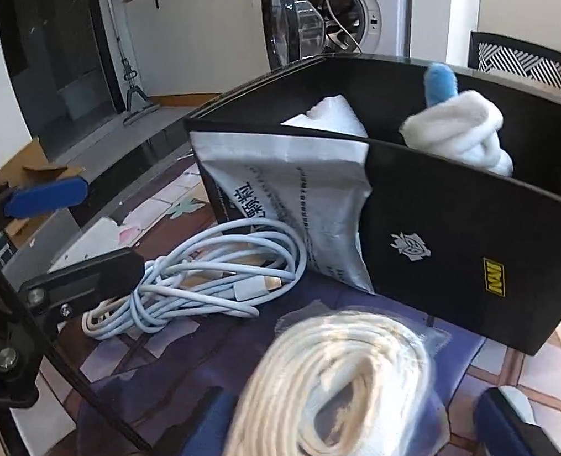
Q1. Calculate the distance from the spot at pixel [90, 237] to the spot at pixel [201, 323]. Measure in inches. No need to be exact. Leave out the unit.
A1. 6

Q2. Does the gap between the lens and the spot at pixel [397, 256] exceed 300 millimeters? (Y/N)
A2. N

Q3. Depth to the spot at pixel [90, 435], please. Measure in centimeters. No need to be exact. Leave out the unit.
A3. 12

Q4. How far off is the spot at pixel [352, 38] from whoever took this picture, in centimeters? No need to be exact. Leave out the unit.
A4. 105

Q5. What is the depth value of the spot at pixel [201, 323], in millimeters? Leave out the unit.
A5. 154

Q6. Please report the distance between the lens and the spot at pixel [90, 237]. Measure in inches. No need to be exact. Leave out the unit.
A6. 9

